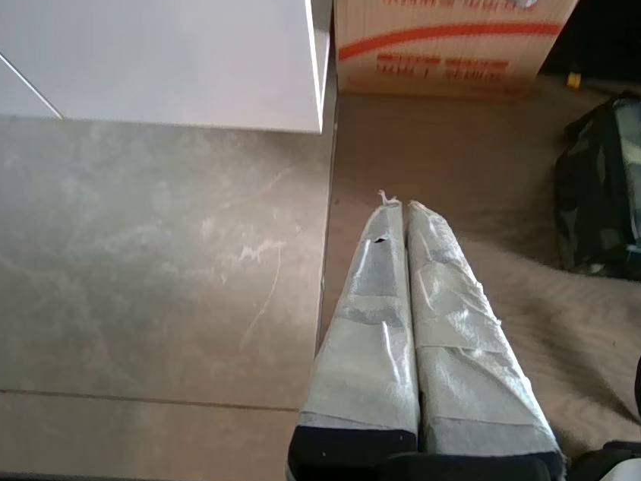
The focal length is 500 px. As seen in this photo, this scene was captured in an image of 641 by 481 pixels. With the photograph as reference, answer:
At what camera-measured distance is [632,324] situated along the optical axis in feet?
2.197

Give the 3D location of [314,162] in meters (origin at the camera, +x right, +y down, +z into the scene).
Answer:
(-0.006, -0.123, 0.784)

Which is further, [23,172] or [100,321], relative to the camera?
[23,172]

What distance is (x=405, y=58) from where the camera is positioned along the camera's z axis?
72.0 cm

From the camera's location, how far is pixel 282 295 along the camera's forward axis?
0.715 m

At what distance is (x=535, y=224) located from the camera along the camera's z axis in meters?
0.728

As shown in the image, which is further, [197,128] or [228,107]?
[197,128]

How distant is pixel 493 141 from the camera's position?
30.67 inches

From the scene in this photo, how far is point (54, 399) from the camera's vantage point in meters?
0.687

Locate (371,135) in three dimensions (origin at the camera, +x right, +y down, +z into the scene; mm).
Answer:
(85, -170, 794)

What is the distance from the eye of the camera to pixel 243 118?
65.5 centimetres

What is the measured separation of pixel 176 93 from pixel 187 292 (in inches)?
10.87

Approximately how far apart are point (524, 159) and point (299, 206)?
1.208 ft

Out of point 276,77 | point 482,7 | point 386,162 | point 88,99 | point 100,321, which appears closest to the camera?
point 276,77

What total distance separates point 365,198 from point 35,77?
0.459 metres

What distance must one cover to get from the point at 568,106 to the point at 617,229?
320mm

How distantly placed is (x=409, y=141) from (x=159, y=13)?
1.407ft

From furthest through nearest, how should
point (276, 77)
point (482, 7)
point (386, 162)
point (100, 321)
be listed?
point (386, 162) → point (100, 321) → point (482, 7) → point (276, 77)

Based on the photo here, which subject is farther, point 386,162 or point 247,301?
point 386,162

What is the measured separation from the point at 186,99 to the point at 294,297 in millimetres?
302

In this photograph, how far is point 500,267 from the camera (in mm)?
711

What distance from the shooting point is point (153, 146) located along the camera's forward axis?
811mm

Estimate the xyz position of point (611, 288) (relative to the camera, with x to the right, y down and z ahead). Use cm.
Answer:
(43.1, 7.1, 68.9)
